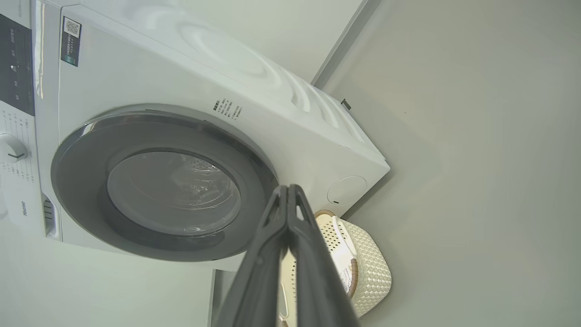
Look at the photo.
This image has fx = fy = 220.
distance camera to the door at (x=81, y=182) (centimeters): 39.1
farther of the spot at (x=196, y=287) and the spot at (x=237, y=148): spot at (x=196, y=287)
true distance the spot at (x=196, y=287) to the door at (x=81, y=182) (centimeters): 111.9
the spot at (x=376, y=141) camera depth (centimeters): 67.4
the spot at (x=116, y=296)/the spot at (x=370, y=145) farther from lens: spot at (x=116, y=296)
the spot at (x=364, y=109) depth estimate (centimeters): 78.0
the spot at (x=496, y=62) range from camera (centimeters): 45.3
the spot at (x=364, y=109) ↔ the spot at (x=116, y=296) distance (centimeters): 139.4
